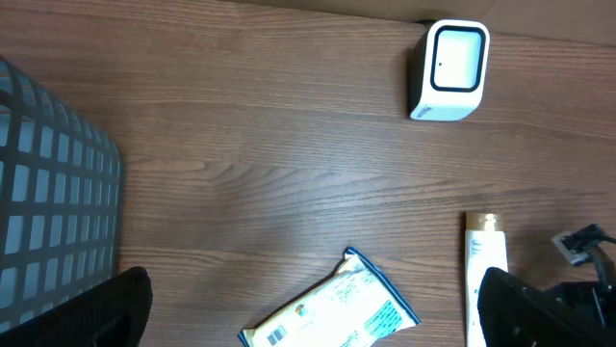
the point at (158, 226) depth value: 43 centimeters
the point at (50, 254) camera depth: 25 centimeters
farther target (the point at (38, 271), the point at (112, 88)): the point at (112, 88)
